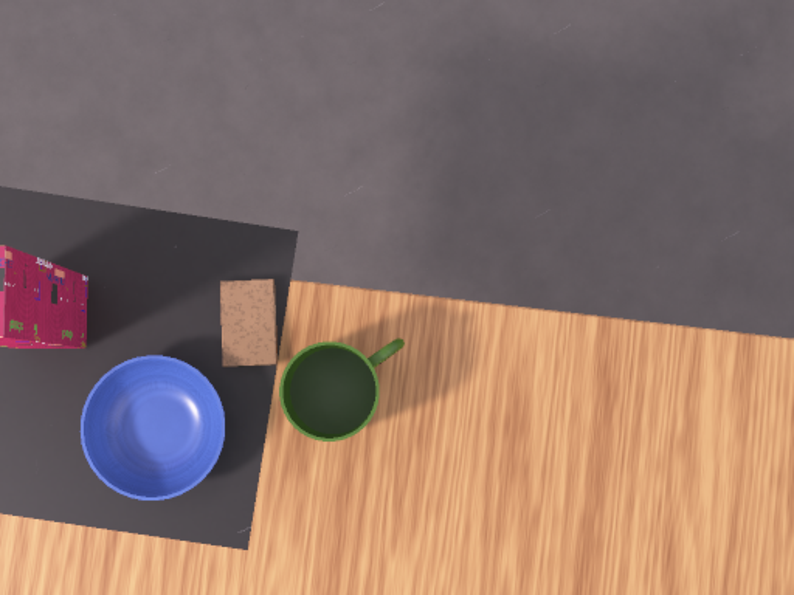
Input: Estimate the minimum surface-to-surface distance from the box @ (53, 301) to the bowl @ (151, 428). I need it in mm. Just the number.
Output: 38
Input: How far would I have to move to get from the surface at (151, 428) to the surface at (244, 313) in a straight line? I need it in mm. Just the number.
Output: 139
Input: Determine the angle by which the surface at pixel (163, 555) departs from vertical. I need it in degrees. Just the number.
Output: 90
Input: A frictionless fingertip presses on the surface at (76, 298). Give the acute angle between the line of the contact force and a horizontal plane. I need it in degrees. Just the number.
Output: 0
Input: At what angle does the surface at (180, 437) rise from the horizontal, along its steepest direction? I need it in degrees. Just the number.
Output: 1
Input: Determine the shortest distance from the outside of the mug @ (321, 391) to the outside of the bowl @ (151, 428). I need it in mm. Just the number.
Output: 56
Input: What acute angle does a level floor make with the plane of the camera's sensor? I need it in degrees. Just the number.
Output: 5
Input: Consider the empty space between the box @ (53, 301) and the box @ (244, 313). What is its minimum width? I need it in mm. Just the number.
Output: 128
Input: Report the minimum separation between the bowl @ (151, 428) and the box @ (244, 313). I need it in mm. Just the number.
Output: 25
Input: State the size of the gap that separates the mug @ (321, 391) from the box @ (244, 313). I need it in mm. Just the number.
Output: 15
